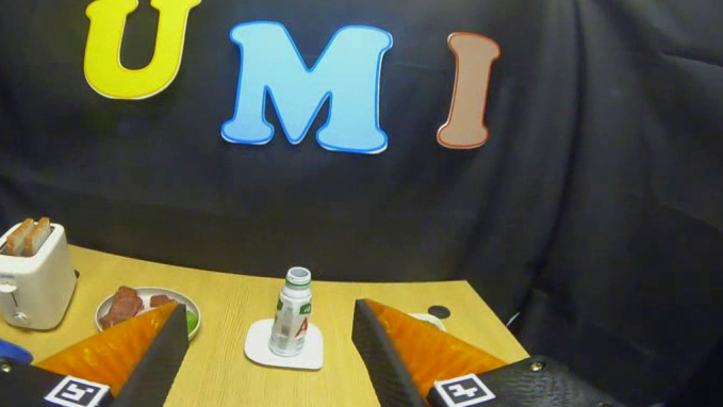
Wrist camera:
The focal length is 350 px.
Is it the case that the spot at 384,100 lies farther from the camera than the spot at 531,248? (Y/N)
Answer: N
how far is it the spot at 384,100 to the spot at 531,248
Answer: approx. 0.601 m
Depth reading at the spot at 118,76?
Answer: approx. 0.562 m
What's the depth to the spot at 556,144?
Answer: approx. 0.774 m
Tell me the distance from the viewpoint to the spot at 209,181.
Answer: approx. 0.687 m
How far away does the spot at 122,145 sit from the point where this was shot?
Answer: approx. 0.620 m
